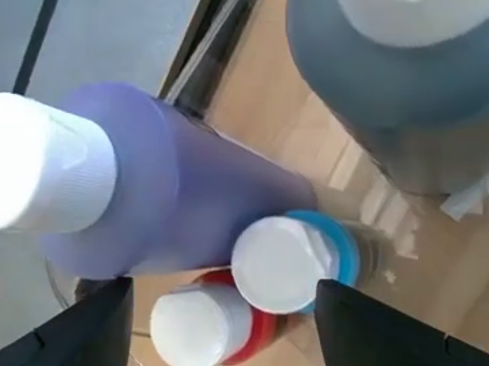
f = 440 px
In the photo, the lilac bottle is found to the left of the gripper.
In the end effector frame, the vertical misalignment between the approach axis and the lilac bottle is 0.033 m up.
